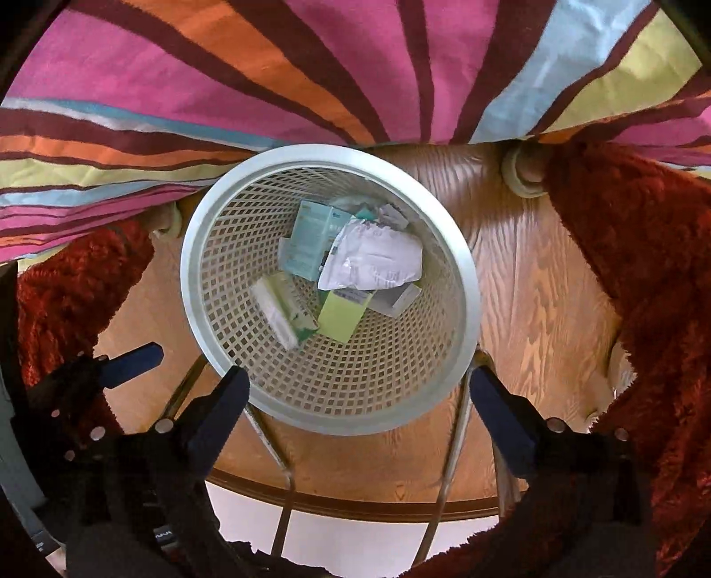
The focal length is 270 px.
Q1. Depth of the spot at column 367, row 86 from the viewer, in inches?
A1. Its depth is about 3.4 inches.

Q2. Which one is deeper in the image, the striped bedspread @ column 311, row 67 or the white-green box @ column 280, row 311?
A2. the white-green box

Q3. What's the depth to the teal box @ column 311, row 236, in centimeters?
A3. Looks like 28.8 centimeters.

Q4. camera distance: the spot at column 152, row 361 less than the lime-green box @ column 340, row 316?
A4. Yes

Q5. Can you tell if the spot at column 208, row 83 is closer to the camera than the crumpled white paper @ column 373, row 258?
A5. Yes

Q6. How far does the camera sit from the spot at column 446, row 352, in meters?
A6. Estimated at 0.206 meters.

